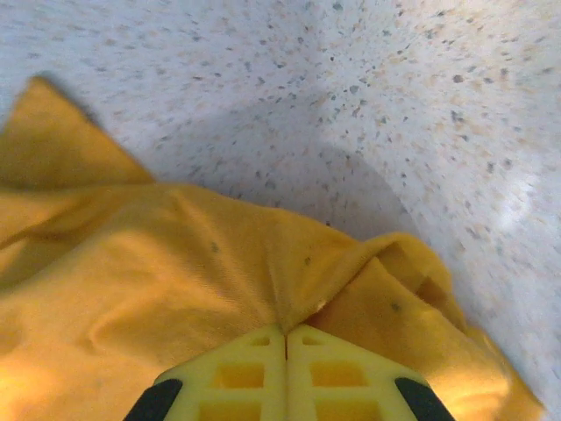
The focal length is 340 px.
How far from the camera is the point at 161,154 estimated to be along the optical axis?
163 millimetres

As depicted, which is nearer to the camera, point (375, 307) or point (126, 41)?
point (375, 307)

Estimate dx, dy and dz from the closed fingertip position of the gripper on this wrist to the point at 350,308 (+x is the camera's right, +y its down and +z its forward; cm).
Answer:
(2.2, -0.3, 2.4)

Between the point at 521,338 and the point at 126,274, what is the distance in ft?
0.555

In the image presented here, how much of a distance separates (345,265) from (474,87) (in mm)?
94

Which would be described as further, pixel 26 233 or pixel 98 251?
pixel 26 233

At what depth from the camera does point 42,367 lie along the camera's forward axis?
144 millimetres

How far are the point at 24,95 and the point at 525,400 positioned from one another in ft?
0.895

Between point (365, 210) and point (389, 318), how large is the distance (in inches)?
2.12

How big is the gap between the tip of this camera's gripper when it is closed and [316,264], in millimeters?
34

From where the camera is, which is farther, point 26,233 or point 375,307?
point 26,233

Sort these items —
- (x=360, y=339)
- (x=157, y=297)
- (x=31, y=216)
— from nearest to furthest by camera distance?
(x=360, y=339) < (x=157, y=297) < (x=31, y=216)

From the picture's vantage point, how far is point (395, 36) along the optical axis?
14.3 centimetres

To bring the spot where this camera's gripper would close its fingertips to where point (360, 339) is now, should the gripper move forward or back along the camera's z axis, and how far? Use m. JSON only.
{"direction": "forward", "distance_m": 0.019}

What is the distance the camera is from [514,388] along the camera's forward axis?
0.489 ft

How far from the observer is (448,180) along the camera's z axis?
0.480 feet

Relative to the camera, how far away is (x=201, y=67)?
0.511 ft

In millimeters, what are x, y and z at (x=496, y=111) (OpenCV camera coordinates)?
(89, -42, 141)

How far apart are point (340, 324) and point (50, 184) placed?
15.3 cm

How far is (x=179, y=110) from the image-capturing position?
0.159 metres

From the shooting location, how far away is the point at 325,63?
0.148 meters

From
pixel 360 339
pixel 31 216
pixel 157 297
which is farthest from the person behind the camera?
pixel 31 216

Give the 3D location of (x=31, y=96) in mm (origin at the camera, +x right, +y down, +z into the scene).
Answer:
(-123, -58, 167)

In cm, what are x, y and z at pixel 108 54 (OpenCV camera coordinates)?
(-8.2, -7.5, 16.1)

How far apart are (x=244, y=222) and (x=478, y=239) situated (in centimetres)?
10.1

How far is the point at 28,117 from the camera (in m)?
0.168

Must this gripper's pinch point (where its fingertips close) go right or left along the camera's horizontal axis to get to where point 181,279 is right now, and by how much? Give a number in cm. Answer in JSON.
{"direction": "left", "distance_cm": 3.9}
